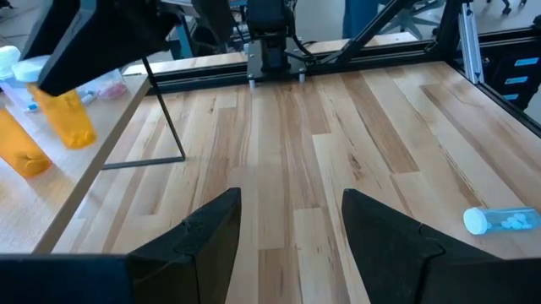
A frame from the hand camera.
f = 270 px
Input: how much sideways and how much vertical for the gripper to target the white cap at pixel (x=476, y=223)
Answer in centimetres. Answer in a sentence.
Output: You point straight at the white cap at pixel (x=476, y=223) after moving 20.3 cm right and 10.9 cm down.
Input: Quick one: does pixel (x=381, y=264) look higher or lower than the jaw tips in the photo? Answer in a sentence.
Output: In the photo, pixel (x=381, y=264) appears lower than the jaw tips.
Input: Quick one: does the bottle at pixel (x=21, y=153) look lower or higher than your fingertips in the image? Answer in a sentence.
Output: The bottle at pixel (x=21, y=153) is higher in the image.
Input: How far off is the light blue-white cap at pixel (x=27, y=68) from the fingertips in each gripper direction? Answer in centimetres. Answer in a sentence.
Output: Seen from the gripper's frame, the fingertips reach the light blue-white cap at pixel (x=27, y=68) by moving 18.1 cm left, 4.7 cm up and 10.1 cm forward.
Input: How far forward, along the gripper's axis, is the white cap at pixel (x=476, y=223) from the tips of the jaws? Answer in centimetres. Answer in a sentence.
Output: In the gripper's forward direction, the gap from the tips to the white cap at pixel (x=476, y=223) measures 14.6 cm.
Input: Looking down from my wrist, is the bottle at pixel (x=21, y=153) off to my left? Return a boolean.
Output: True
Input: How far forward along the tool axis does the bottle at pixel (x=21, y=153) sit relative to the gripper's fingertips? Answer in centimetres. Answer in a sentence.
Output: The along-axis distance from the fingertips to the bottle at pixel (x=21, y=153) works out to 9.7 cm.
